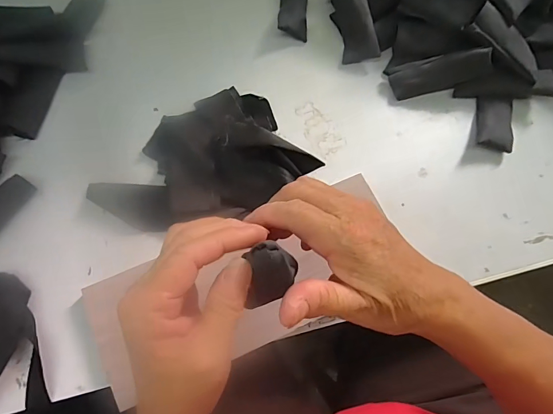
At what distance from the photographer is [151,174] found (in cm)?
41.6

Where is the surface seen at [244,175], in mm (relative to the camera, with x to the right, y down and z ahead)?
(-35, -34, 400)

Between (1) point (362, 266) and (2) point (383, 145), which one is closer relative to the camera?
(1) point (362, 266)

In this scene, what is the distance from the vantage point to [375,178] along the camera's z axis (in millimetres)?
429

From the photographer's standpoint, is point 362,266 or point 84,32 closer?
point 362,266

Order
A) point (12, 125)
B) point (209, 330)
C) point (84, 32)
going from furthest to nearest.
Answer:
point (84, 32), point (12, 125), point (209, 330)

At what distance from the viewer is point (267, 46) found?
0.48 meters

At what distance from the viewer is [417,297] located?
0.22 meters

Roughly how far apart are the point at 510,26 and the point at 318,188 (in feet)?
1.15

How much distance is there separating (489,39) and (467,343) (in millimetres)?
347

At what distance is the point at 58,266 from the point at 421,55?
480mm

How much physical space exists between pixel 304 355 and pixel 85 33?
1.620 feet

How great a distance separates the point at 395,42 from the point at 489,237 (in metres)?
0.25

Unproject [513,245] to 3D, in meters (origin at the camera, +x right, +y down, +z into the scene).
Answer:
(0.255, 0.042, 0.422)

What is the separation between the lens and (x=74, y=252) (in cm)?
39.0

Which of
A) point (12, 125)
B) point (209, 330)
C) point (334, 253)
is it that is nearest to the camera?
point (209, 330)

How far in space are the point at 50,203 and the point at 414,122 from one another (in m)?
0.43

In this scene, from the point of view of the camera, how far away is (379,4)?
1.502ft

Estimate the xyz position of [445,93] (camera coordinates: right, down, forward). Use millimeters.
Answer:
(205, -139, 474)

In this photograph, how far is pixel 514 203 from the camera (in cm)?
43.2

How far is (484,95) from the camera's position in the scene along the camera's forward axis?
18.21 inches

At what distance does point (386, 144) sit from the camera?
44.7cm

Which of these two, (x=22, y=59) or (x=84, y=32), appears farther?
(x=84, y=32)
